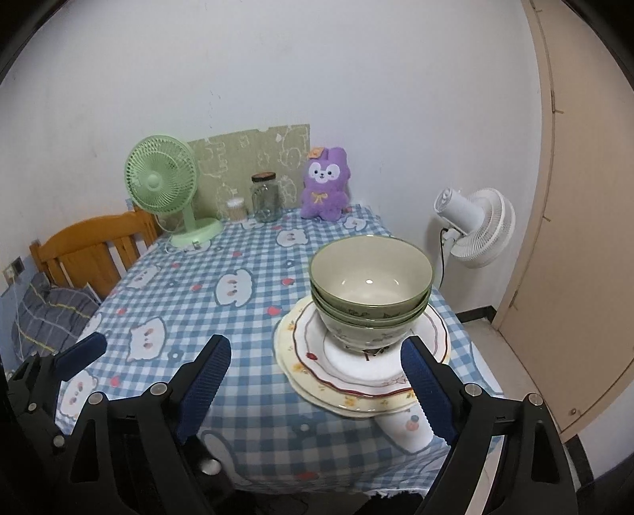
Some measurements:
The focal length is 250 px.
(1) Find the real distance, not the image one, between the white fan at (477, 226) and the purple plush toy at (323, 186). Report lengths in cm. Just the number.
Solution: 49.7
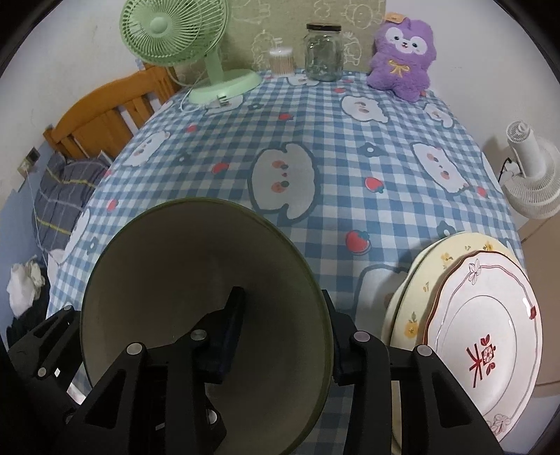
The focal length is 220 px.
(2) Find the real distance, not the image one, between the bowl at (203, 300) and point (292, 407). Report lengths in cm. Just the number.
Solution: 8.2
